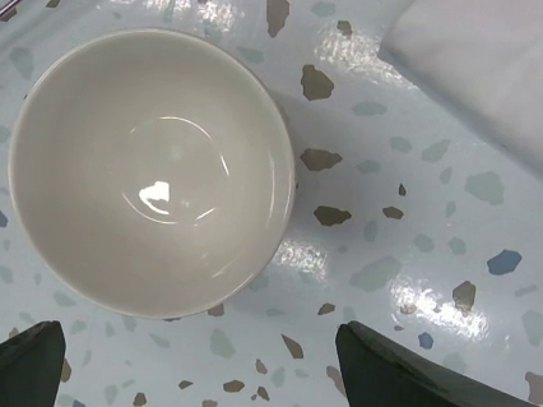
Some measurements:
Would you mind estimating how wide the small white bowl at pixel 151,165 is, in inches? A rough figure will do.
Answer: The breadth of the small white bowl at pixel 151,165 is about 5in.
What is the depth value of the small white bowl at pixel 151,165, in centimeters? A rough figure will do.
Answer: The small white bowl at pixel 151,165 appears at a camera distance of 26cm.
